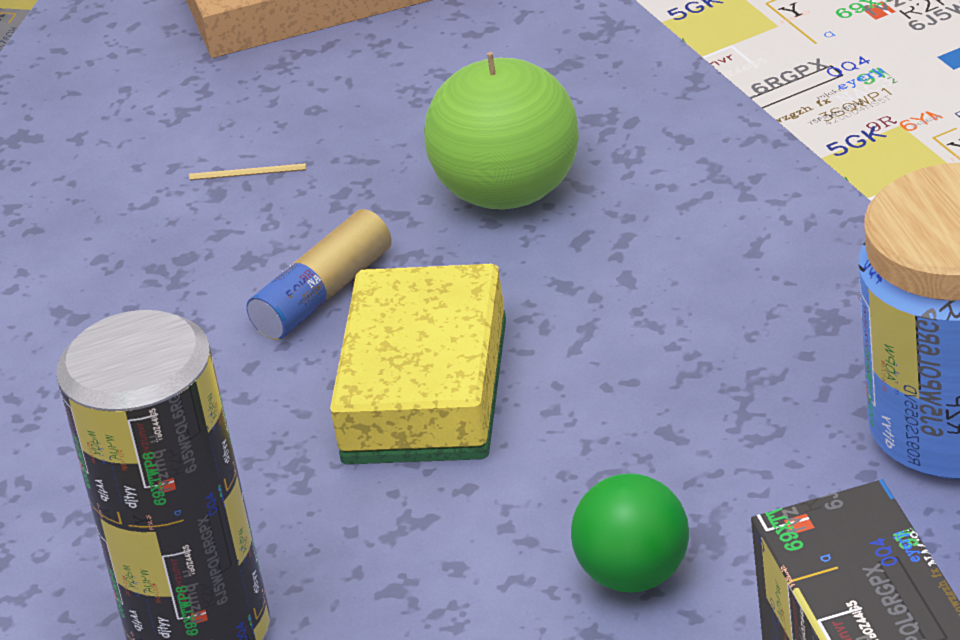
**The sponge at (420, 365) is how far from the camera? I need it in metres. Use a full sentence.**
The sponge at (420, 365) lies at roughly 1.20m from the camera.

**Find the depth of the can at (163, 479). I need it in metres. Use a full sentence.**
The depth of the can at (163, 479) is 1.05m.

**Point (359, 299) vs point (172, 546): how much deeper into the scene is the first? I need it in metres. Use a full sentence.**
Subtracting the depth of point (172, 546) from that of point (359, 299) gives 0.16m.

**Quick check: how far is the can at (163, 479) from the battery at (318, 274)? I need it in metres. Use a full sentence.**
The can at (163, 479) and the battery at (318, 274) are 0.23m apart.

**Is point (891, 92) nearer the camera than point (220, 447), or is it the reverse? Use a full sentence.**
Comparing how far point (891, 92) and point (220, 447) are from the camera, the nearer is point (220, 447).

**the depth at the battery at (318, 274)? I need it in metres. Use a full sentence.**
The camera is separated from the battery at (318, 274) by 1.27m.

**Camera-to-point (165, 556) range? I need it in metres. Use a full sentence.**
Seen from the camera, point (165, 556) lies at a depth of 1.07m.

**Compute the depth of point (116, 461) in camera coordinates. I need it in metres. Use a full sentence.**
Point (116, 461) is at a depth of 1.05m.

